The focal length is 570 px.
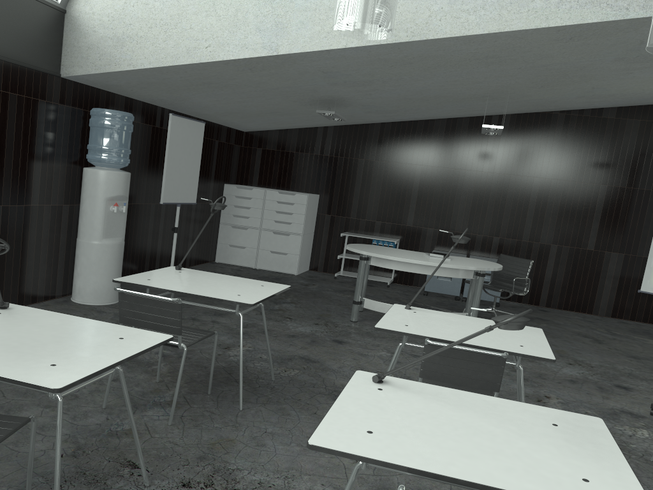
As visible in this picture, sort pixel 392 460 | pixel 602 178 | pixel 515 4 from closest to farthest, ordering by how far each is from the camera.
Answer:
pixel 392 460 < pixel 515 4 < pixel 602 178

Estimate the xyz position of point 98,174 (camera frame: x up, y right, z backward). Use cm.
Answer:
(63, -203, -503)

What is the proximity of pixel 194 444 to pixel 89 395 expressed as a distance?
0.82 meters

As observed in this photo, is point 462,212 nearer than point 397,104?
No

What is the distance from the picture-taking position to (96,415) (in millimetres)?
3031

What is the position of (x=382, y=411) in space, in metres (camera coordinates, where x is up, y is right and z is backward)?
(-0.55, 0.18, -1.85)

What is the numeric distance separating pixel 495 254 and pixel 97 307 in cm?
529

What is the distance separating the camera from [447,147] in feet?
26.2

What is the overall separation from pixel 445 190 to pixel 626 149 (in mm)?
2380

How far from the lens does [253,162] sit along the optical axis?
875 cm

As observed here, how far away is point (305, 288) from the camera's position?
7228 millimetres

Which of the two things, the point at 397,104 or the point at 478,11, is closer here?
the point at 478,11

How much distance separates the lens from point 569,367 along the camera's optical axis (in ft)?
16.4

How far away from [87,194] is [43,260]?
69 centimetres

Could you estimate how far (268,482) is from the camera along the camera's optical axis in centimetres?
259

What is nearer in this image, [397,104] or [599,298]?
[397,104]

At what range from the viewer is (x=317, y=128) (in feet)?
27.8

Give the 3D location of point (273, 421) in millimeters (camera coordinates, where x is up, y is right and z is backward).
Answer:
(-1003, -303, -3217)

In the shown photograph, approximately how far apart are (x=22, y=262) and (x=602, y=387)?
16.1ft

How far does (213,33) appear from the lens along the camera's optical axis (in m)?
4.51

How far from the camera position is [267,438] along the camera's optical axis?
3.00 m

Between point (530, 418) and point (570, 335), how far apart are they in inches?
189

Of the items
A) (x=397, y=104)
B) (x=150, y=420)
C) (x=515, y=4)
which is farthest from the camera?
(x=397, y=104)
